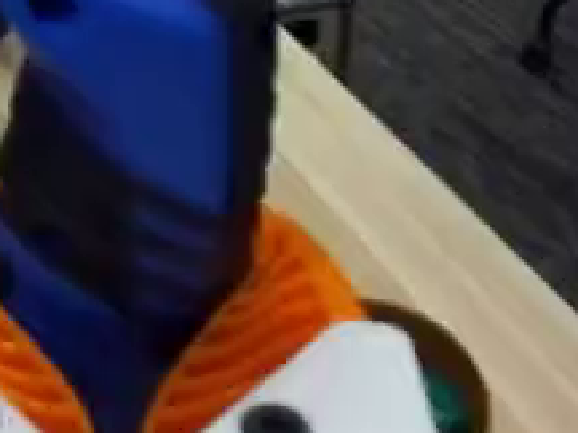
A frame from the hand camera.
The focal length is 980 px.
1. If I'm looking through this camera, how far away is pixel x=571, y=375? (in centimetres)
71.4 centimetres
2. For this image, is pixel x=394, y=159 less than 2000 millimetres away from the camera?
yes
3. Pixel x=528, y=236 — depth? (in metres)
2.048 metres
